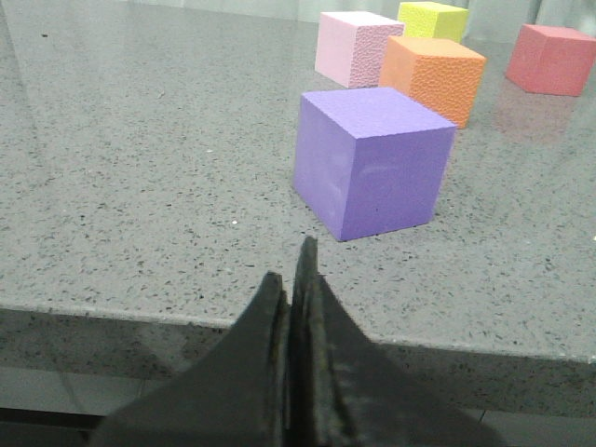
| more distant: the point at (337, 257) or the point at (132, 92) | point at (132, 92) |
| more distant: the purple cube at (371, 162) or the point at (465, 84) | point at (465, 84) |
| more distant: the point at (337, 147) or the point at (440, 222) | point at (440, 222) |
